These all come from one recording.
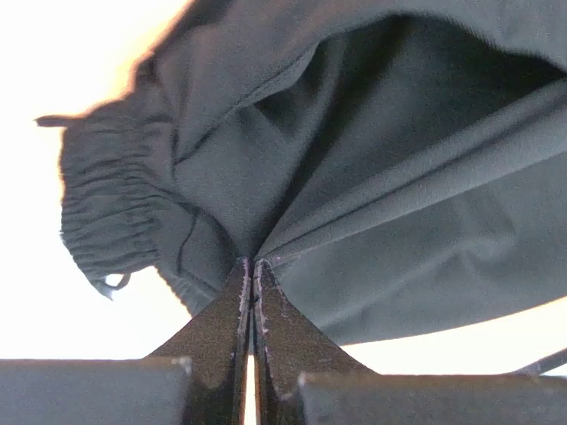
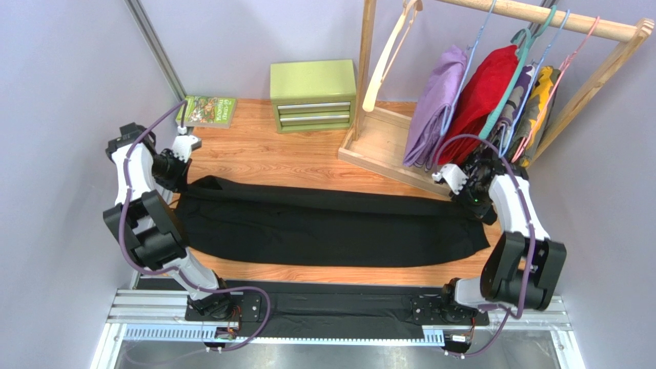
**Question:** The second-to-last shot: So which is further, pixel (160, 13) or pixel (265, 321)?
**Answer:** pixel (160, 13)

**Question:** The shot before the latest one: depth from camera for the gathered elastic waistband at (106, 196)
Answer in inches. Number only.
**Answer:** 9.1

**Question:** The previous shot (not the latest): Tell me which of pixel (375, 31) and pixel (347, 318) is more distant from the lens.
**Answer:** pixel (347, 318)

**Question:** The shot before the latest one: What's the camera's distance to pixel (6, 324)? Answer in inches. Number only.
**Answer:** 11.2

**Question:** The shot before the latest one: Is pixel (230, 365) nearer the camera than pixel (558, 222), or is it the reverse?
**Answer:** pixel (230, 365)

